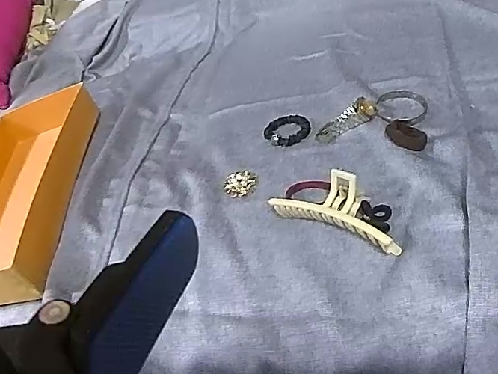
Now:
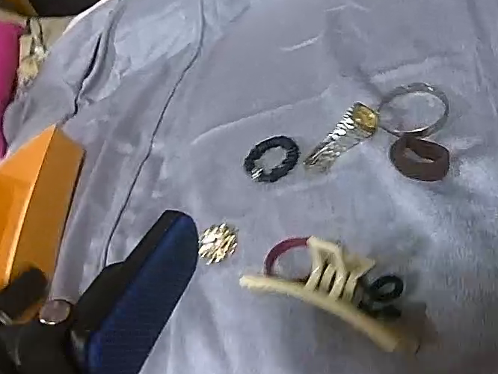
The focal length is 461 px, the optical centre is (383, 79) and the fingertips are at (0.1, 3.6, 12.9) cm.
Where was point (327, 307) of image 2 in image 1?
[337, 222]
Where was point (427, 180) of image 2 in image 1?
[411, 150]
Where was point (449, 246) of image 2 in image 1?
[424, 190]
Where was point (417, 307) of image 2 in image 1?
[401, 226]
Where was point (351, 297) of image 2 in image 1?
[355, 215]
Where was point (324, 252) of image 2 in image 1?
[341, 180]
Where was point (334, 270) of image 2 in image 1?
[345, 196]
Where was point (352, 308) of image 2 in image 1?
[357, 221]
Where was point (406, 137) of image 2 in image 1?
[396, 123]
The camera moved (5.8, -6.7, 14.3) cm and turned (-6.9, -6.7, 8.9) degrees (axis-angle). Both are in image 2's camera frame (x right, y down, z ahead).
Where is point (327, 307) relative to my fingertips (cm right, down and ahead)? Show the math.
Match in image 1: (337, 222)
Lens distortion: too large to triangulate
Depth by eye ~ 26.6 cm
Right of the camera ~ -3.6 cm
Down from the camera ~ 14.5 cm
From the fingertips = (right, down, depth) - fingertips = (-3.6, 14.5, 26.6) - (0.1, 3.6, 12.9) = (-3.7, 10.9, 13.7) cm
Is that point where the fingertips would close? no
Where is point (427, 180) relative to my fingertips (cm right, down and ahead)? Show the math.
Match in image 1: (411, 150)
Lens distortion: small
Corrected for the turn = (411, 150) rotated by (6.9, 6.7, -8.9) degrees = (471, 85)
Parallax in y = 85 - 180 = -95 px
Pixels from centre = 85 - 79 = 6 px
Depth = (focal length * move down - pixels from centre * move ahead) / parallax = (461 * (-6.7) - 6 * 14.3) / (-95) = (-3088.7 - 85.8) / (-95) = -3174.5 / (-95) = 33.4 cm
Right of the camera ~ 3.3 cm
Down from the camera ~ 7.5 cm
From the fingertips = (right, down, depth) - fingertips = (3.3, 7.5, 33.4) - (0.1, 3.6, 12.9) = (3.2, 3.9, 20.5) cm
Is that point where the fingertips would close? no
